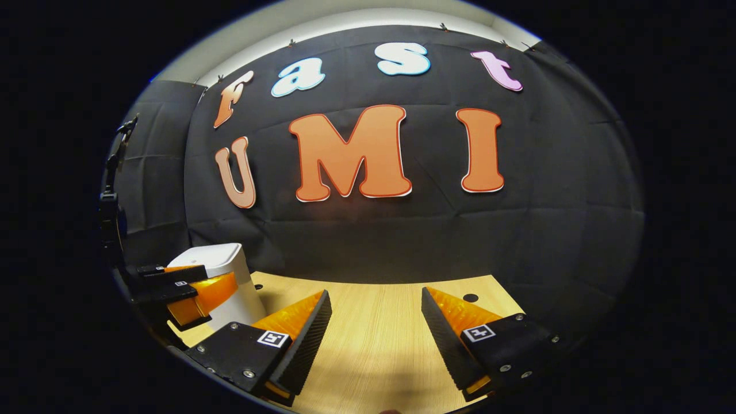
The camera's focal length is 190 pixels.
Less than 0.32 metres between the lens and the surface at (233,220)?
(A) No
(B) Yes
(A) No
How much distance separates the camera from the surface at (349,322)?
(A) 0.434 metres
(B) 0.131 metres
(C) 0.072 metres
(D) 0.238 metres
(A) 0.434 metres
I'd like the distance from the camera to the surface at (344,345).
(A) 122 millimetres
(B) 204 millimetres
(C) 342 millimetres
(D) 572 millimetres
(C) 342 millimetres
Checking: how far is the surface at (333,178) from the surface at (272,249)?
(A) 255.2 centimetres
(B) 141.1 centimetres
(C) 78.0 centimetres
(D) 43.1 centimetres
(D) 43.1 centimetres
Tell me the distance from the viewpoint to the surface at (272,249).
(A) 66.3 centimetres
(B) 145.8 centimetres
(A) 66.3 centimetres
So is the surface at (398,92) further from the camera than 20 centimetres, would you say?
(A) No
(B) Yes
(B) Yes
